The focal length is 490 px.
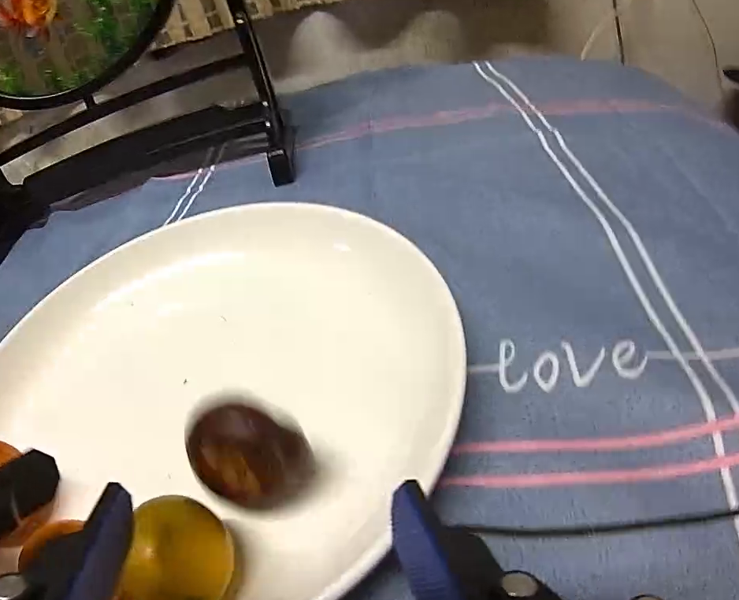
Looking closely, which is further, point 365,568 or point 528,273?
point 528,273

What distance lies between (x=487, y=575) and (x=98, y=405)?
20.8 centimetres

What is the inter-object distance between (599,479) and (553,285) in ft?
0.333

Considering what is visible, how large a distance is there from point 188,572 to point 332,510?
55 millimetres

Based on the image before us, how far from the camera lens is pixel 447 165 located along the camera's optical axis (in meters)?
0.333

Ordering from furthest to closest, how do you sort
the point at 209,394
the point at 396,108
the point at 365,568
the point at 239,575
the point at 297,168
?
1. the point at 396,108
2. the point at 297,168
3. the point at 209,394
4. the point at 239,575
5. the point at 365,568

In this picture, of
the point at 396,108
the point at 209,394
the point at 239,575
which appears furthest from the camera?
the point at 396,108

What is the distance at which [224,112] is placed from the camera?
0.420 metres

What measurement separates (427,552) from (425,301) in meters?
0.119

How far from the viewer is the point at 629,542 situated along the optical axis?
12.7 cm

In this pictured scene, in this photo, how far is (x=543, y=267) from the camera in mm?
234

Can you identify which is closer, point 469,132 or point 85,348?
point 85,348

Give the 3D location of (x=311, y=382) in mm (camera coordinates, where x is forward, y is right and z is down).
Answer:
(202, -24, 35)

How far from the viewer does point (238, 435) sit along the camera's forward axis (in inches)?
5.63

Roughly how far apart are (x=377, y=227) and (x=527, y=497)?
0.139 m

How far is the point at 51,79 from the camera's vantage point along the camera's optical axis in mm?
369

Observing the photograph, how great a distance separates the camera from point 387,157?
36.5cm

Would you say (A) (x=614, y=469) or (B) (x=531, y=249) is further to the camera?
(B) (x=531, y=249)

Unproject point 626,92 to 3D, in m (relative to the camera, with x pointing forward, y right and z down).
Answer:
(0.401, 0.263, -0.209)

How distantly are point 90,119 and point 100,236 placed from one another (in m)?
0.137

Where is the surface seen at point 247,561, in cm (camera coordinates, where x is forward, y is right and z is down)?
(14.2, -3.8, 8.7)

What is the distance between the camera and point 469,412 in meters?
0.180

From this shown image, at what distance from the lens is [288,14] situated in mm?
901
